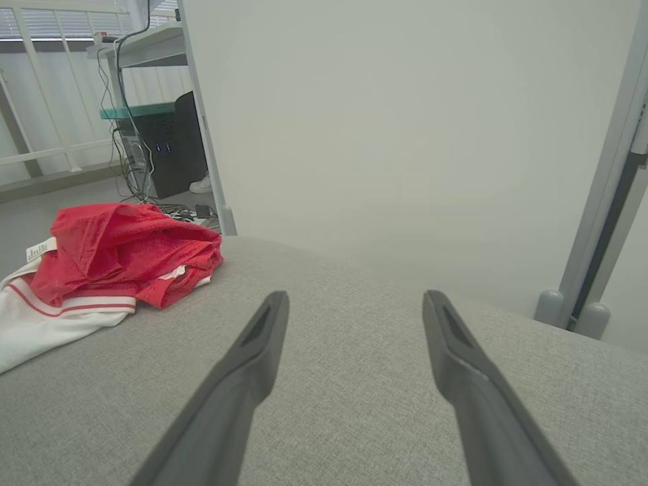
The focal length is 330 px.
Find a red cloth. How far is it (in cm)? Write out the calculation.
Location: (123, 245)
Opposite edges: (125, 295), (126, 204)
Apparent span = √((126 − 125)² + (295 − 204)²) = 91 px
Physical span ≈ 9.9 cm
Depth = focal length × physical span ÷ apparent span = 330 × 9.9 ÷ 91 = 35.9 cm
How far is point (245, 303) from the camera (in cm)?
37.2
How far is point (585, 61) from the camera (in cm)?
45.2
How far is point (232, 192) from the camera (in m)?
1.064
